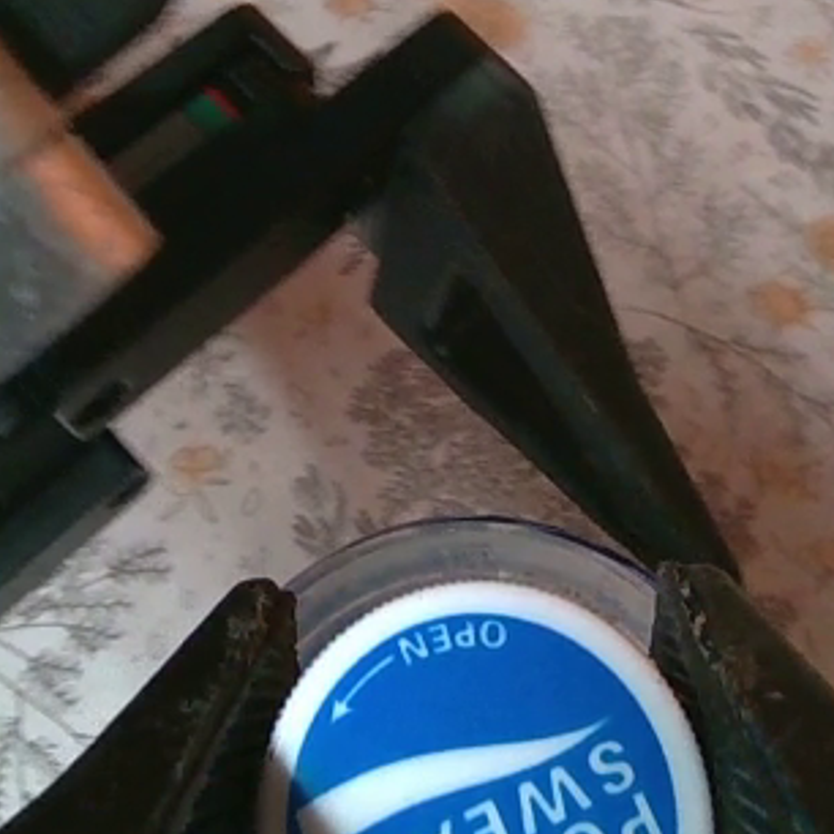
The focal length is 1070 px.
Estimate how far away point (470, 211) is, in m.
0.127
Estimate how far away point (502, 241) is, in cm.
12.7
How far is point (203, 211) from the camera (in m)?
0.124
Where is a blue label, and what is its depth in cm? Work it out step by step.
Pixel: (483, 775)
Opposite edges: (292, 765), (669, 765)
Size in pixels = 669 - 292 = 377 px
True size ≈ 2.5 cm
Distance from the camera = focal length * true size / size in pixels = 1070 * 2.5 / 377 = 7.1 cm
